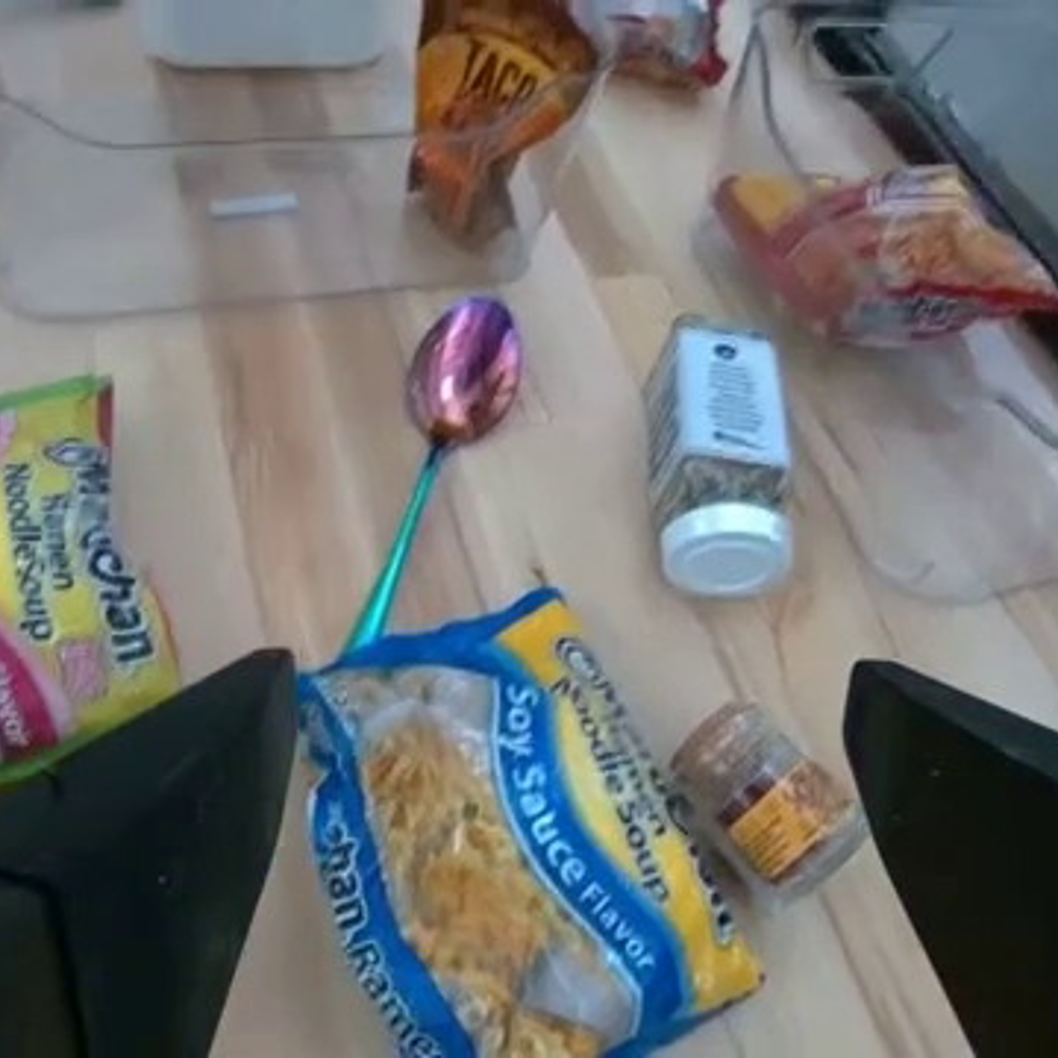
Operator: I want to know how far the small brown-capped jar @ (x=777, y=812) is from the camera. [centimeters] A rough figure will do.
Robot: About 28 centimeters from the camera.
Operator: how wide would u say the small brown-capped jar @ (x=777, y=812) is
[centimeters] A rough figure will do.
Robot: Approximately 4 centimeters.
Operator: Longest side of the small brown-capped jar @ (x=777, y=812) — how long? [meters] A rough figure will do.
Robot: close to 0.06 meters
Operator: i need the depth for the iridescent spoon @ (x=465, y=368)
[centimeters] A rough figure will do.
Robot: Around 37 centimeters.
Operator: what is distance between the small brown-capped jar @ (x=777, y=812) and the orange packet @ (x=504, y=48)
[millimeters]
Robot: About 296 millimeters apart.
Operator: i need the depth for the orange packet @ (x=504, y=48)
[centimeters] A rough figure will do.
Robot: Somewhere near 37 centimeters.
